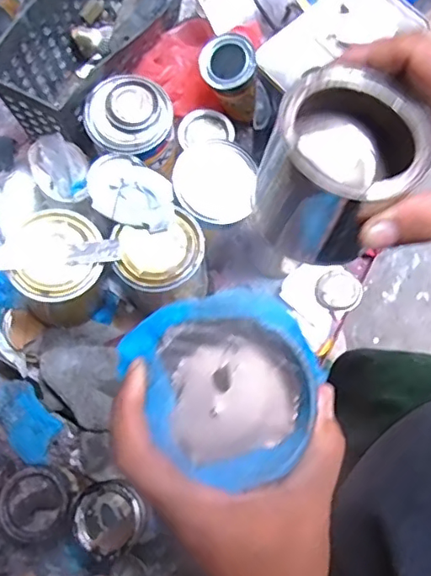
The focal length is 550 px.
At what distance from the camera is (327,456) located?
26.0 cm

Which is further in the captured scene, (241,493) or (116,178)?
(116,178)

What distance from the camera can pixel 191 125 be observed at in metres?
0.710

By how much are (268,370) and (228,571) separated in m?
0.091

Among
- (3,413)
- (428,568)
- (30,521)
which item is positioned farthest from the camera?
(3,413)

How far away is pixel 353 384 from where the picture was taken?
2.292ft

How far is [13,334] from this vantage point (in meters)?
0.675

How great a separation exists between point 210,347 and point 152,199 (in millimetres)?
360

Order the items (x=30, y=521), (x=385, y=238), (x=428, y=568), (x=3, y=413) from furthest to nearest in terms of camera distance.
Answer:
(x=3, y=413), (x=30, y=521), (x=428, y=568), (x=385, y=238)

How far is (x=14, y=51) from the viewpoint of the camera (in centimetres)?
65.1

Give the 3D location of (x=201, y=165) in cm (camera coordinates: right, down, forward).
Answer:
(-1.8, -16.0, 70.6)

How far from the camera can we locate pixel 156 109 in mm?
651

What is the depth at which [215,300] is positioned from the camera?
0.855ft

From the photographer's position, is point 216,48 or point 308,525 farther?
point 216,48

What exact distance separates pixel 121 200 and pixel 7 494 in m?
0.331

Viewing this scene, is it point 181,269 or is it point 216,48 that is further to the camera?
point 216,48

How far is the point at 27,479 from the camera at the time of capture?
587 millimetres

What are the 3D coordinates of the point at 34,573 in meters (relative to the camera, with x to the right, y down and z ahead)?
(-0.200, 0.315, 0.624)

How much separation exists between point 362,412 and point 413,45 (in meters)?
0.441

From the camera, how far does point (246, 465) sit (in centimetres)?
25.5

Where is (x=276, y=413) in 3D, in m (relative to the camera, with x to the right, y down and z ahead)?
(0.029, 0.059, 0.260)

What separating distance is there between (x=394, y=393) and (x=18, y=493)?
417mm

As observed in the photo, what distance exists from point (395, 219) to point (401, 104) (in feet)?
0.197
